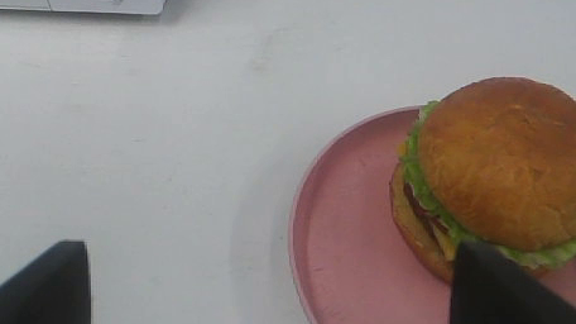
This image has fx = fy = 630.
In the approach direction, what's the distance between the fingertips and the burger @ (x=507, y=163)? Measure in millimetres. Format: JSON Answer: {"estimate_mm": 176}
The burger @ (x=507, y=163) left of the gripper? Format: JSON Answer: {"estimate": false}
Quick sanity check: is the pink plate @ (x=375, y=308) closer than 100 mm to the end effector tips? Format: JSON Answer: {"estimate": false}
